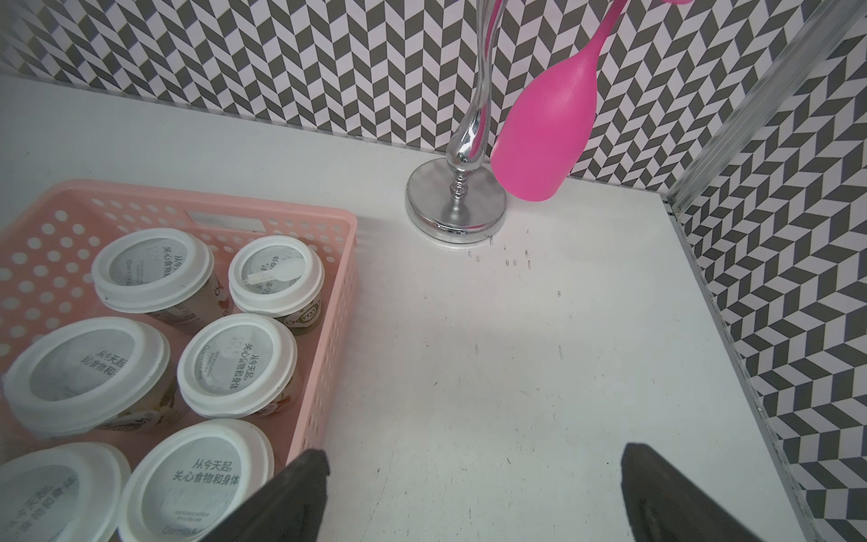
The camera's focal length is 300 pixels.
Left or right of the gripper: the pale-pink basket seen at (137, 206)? left
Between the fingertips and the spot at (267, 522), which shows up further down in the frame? the spot at (267, 522)
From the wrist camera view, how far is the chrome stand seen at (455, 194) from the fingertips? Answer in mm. 370 mm
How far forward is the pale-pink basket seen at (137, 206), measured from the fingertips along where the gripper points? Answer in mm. 208 mm
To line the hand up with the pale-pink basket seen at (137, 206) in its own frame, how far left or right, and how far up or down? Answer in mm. 292 mm to the left; 24 mm up
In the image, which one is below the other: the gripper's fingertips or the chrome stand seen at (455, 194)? the gripper's fingertips
